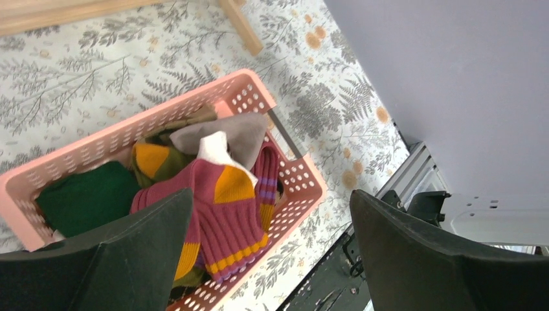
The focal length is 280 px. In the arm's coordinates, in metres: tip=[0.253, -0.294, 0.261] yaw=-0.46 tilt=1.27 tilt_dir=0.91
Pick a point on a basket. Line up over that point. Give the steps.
Basket: at (78, 152)
Going straight down, the gripper lands at: (167, 228)
Gap right in the picture: about -0.104 m
Gap up in the picture: about 0.060 m
Picture right, in the arm's axes = (cos(yaw), sin(yaw)) = (cos(-0.46), sin(-0.46)) = (0.896, -0.444)
Picture up, in the arm's axes = (-sin(yaw), cos(yaw)) = (0.444, 0.896)
Move = gap right * picture right + gap up * picture up = -0.104 * (0.896, -0.444) + 0.060 * (0.444, 0.896) = (-0.067, 0.100) m
New position = tip + move = (0.253, -0.294) + (-0.067, 0.100) = (0.186, -0.194) m
Length of the move = sqrt((-0.067)^2 + 0.100^2) = 0.120 m
Lined up already (within 0.02 m)? 0.120 >= 0.02, so no
